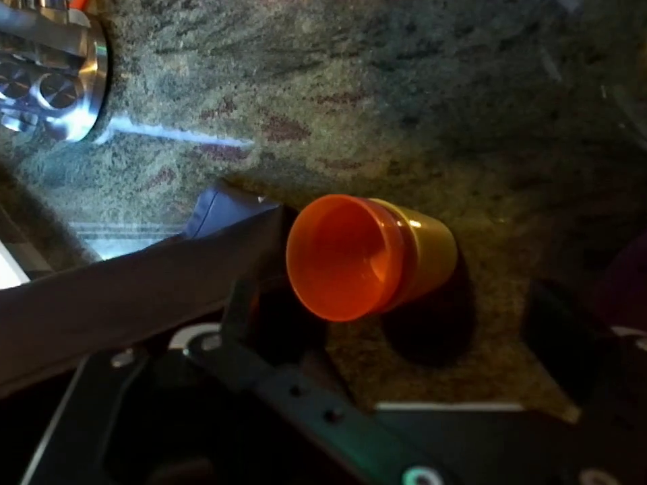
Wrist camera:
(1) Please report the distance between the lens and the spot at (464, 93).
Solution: About 14.9in.
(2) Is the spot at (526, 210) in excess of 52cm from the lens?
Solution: No
